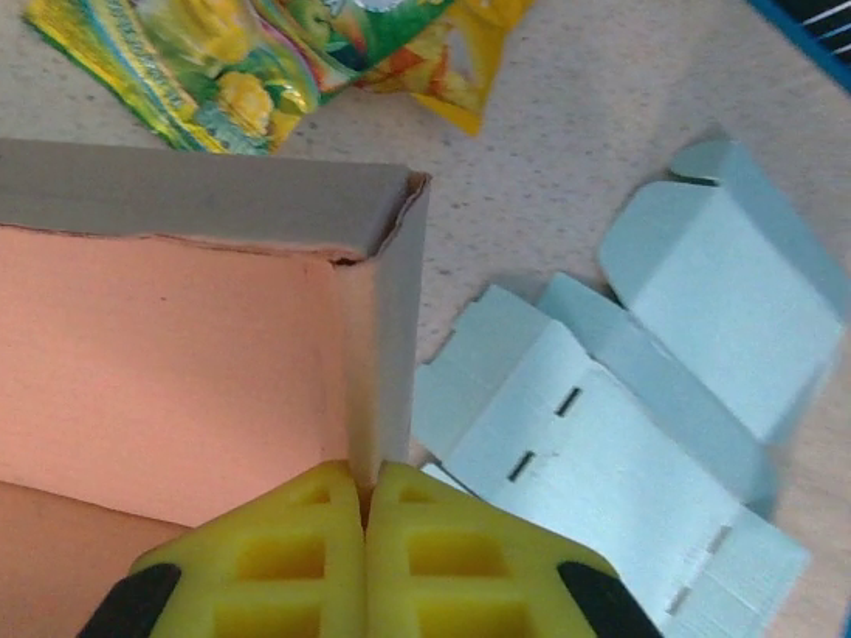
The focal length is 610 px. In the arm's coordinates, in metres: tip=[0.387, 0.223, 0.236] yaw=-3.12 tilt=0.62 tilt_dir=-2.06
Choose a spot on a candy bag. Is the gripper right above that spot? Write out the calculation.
Candy bag: at (247, 11)
Going straight down, the gripper lands at: (215, 374)
Error right in the image ≈ 0.007 m
Error up in the image ≈ 0.165 m
Image right, in the arm's axes = (cos(yaw), sin(yaw)) = (cos(-3.12), sin(-3.12)) = (-1.000, -0.022)
Image up, in the arm's axes = (-sin(yaw), cos(yaw)) = (0.022, -1.000)
Move = error right × image right + error up × image up = 0.007 × (-1.000, -0.022) + 0.165 × (0.022, -1.000) = (-0.003, -0.165) m
New position = tip + move = (0.387, 0.223) + (-0.003, -0.165) = (0.384, 0.058) m
Distance to move = √((-0.003)² + (-0.165)²) = 0.165 m
Lined up (within 0.02 m)? 0.165 ≥ 0.02, so no
